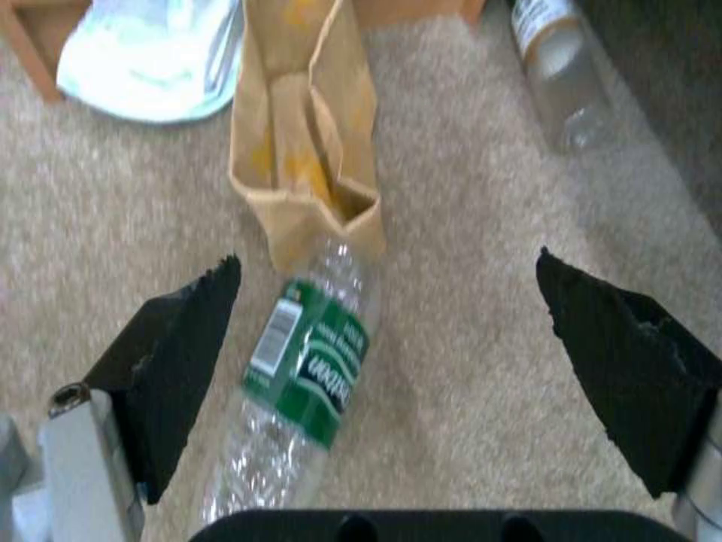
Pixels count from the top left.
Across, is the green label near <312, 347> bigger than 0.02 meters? Yes.
